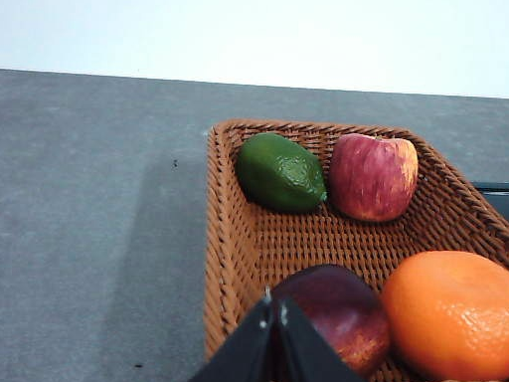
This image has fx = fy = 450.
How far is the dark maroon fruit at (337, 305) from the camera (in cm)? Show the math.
True span ≈ 5.5 cm
Edges: (300, 271), (387, 352)
Span in pixels = √((387 − 300)² + (352 − 271)²) = 119 px
Distance from the camera = focal length × true span / span in pixels = 450 × 5.5 / 119 = 20.8 cm
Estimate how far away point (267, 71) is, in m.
0.71
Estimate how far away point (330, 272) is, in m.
0.23
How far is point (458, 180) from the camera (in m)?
0.35
